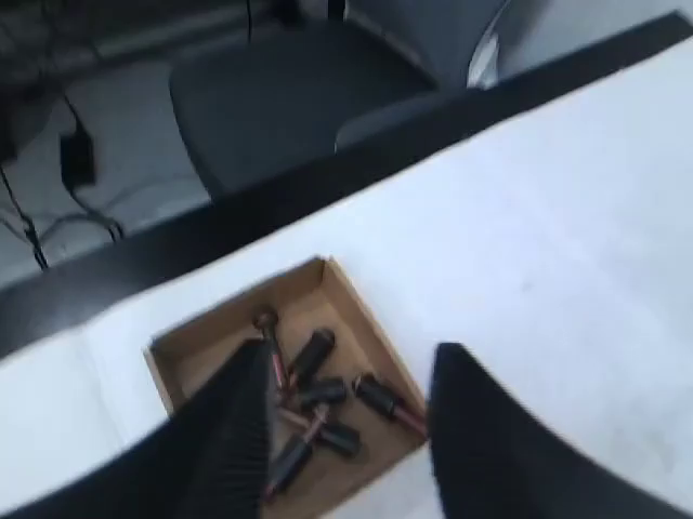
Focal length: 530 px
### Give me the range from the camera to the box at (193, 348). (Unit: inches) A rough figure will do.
Roughly 17 inches.

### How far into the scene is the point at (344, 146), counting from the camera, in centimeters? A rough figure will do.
It's 55 centimeters away.

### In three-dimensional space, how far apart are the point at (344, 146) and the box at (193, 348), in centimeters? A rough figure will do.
Close to 25 centimeters.

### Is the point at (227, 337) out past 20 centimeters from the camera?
yes

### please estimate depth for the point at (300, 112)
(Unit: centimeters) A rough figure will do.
Somewhere near 97 centimeters.

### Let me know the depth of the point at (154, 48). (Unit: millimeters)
1669 millimeters, roughly.

